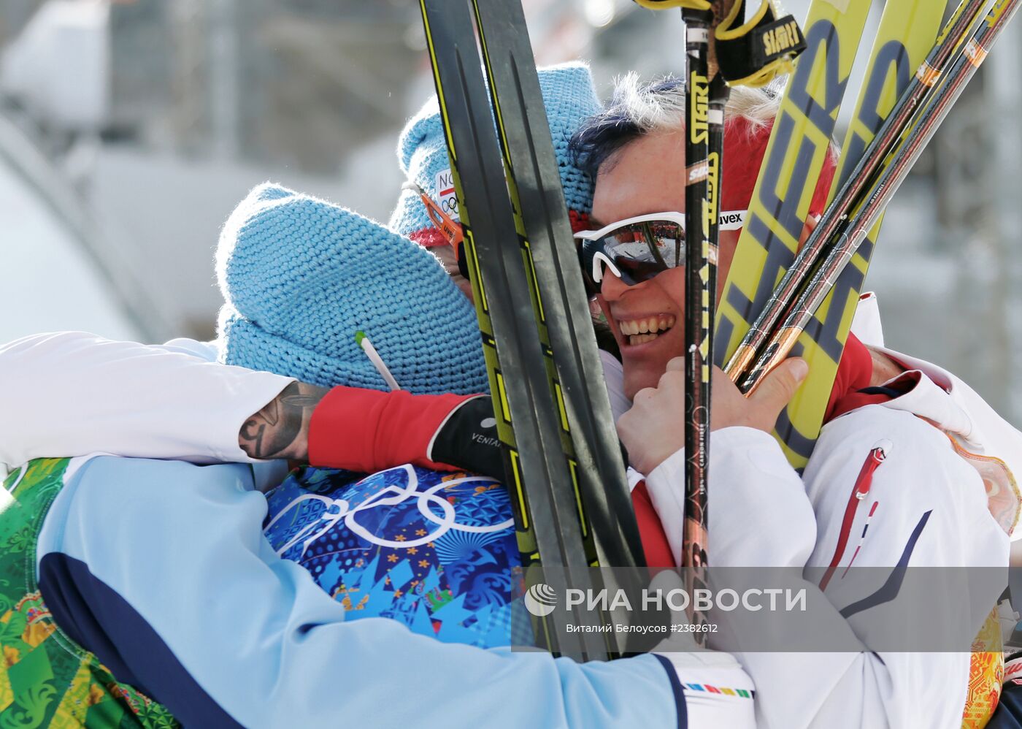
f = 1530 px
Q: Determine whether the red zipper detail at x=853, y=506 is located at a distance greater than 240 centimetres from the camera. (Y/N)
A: N
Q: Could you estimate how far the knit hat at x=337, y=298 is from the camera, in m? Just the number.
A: 1.323
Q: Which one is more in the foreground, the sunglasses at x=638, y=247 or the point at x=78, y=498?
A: point at x=78, y=498
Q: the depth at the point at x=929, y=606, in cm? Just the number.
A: 118.5
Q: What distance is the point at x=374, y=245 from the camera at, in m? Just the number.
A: 1.327
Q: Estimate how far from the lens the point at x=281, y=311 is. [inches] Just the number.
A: 51.9
